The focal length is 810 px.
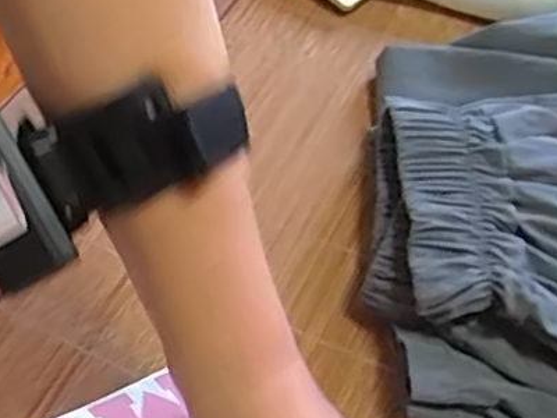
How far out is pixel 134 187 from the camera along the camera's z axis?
26.0cm

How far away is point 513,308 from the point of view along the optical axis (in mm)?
377

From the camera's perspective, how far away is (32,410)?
1.243 feet

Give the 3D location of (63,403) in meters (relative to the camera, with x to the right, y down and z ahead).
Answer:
(-0.107, 0.096, 0.382)

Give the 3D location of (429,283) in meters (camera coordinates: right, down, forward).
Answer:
(0.067, 0.035, 0.382)

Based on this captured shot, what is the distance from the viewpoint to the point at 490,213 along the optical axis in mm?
418

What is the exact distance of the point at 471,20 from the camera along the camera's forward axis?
571mm

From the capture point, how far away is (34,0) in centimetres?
25.4

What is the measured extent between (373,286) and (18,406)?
0.186 meters

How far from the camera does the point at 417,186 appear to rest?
0.428m

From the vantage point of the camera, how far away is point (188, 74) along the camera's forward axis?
0.867 ft

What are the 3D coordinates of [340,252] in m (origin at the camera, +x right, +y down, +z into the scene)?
(0.032, 0.025, 0.456)

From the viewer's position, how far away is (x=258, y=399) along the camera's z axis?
260 millimetres
